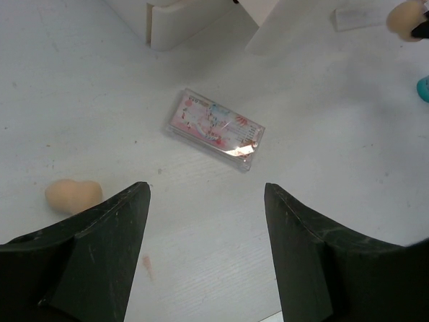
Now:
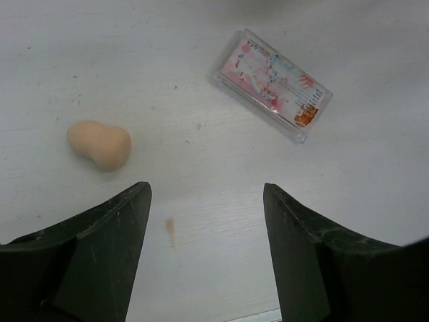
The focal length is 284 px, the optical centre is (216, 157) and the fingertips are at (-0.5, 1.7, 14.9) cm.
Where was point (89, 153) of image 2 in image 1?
[66, 207]
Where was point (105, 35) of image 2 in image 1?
[71, 108]
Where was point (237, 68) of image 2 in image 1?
[184, 119]
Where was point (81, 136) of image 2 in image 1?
[58, 193]
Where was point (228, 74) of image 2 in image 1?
[177, 125]
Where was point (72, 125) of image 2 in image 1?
[49, 186]
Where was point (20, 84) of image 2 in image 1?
out of view
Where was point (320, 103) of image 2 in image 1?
[256, 136]
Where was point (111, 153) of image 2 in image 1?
[85, 204]
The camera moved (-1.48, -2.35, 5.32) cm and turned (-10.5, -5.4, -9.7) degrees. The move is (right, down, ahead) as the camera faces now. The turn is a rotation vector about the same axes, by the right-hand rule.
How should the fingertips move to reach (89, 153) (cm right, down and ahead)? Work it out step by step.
Match in image 1: (66, 207)
Lens distortion: small
With the camera's turn undone = (66, 207) rotated by (10.5, 5.4, 9.7) degrees = (98, 131)
Parallax in y = 131 - 153 = -22 px
Pixels from centre = 131 - 157 = -26 px
Depth = (focal length × move down - pixels from centre × move ahead) / parallax = (284 × (-2.35) - (-26) × 5.32) / (-22) = (-667.4 - (-138.32)) / (-22) = -529.08 / (-22) = 24.0 cm
Right of the camera = (x - centre x) × depth / focal length = (89 - 216) × 24.0 / 284 = -10.7 cm
Down from the camera = (y - centre y) × depth / focal length = (153 - 157) × 24.0 / 284 = -0.3 cm
From the fingertips = (right, down, depth) - fingertips = (-10.7, -0.3, 24.0) - (-0.5, 1.7, 14.9) = (-10.2, -2.0, 9.1) cm
If I closed now, would that point be between the fingertips? no
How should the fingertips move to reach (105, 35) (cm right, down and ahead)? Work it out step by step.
Match in image 1: (71, 108)
Lens distortion: small
With the camera's turn undone = (71, 108) rotated by (10.5, 5.4, 9.7) degrees = (111, 33)
Parallax in x = 111 - 105 = 6 px, too small to triangulate
Depth ≈ 27.2 cm
Right of the camera = (x - centre x) × depth / focal length = (105 - 216) × 27.2 / 284 = -10.6 cm
Down from the camera = (y - centre y) × depth / focal length = (35 - 157) × 27.2 / 284 = -11.7 cm
From the fingertips = (right, down, depth) - fingertips = (-10.6, -11.7, 27.2) - (-0.5, 1.7, 14.9) = (-10.1, -13.4, 12.3) cm
If I closed now, would that point be between the fingertips? no
